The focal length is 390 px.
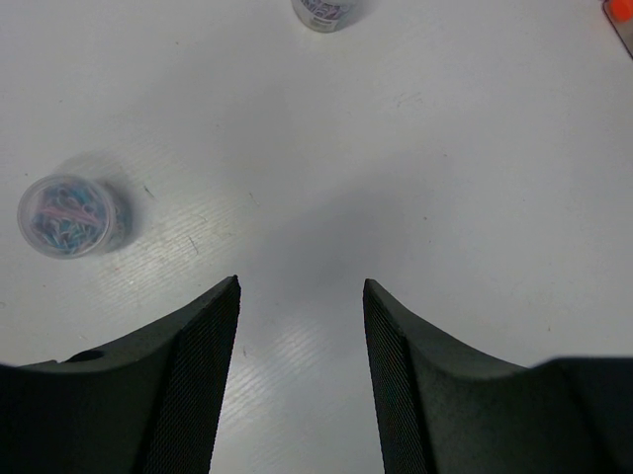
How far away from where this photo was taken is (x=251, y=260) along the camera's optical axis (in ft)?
1.106

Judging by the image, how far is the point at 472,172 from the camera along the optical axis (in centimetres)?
37.7

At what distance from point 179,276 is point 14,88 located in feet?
0.644

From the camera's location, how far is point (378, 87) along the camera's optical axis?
359 mm

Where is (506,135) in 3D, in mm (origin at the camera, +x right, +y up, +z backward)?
(192, 104, -384)

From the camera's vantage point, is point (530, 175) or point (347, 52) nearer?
point (347, 52)

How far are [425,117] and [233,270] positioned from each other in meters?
0.229

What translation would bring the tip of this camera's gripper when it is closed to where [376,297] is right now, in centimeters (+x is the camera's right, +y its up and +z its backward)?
(2.5, -0.1, 2.7)

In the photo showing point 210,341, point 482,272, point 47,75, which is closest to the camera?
point 210,341

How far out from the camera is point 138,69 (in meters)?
0.319

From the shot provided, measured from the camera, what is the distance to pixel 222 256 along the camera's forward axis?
1.091 ft

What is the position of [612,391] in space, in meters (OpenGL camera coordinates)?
(0.025, -0.013, -0.032)

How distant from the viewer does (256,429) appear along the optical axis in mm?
339

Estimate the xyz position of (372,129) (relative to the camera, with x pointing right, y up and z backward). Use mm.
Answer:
(53, 102, -358)

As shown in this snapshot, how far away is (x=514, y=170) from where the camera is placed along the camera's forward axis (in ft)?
1.268

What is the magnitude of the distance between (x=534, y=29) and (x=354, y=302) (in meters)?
0.333

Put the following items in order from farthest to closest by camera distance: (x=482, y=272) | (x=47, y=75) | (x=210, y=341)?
(x=482, y=272) → (x=47, y=75) → (x=210, y=341)

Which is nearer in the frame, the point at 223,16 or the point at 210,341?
the point at 210,341

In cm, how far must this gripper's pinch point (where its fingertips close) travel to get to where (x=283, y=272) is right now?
19.5

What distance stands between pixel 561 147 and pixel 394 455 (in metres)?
0.411

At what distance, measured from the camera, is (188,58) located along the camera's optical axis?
327 millimetres

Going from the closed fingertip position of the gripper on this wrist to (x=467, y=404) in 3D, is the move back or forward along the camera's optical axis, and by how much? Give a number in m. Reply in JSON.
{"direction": "back", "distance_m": 0.099}

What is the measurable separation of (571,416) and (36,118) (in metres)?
0.383

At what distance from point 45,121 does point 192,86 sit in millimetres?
119

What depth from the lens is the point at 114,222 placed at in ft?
0.902

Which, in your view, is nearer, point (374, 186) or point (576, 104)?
point (374, 186)

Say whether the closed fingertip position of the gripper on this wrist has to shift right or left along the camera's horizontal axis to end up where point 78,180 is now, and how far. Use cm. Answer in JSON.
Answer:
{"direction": "left", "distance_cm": 15.9}
